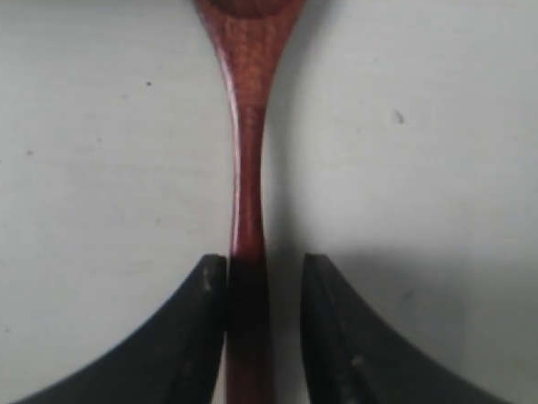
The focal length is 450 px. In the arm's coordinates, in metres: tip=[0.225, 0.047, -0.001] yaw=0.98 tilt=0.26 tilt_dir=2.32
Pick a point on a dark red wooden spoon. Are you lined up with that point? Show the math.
Dark red wooden spoon: at (249, 5)
Where the gripper would land: (267, 285)
Error right in the picture ≈ -0.007 m
Error up in the picture ≈ 0.073 m
Picture right, in the arm's axes = (cos(yaw), sin(yaw)) = (cos(0.98), sin(0.98)) = (0.557, 0.830)
Picture up, in the arm's axes = (-sin(yaw), cos(yaw)) = (-0.830, 0.557)
Move = error right × picture right + error up × picture up = -0.007 × (0.557, 0.830) + 0.073 × (-0.830, 0.557) = (-0.064, 0.035) m
New position = tip + move = (0.225, 0.047) + (-0.064, 0.035) = (0.161, 0.082) m
Length of the move = √((-0.064)² + 0.035²) = 0.073 m
Lined up (within 0.02 m)? 0.073 ≥ 0.02, so no
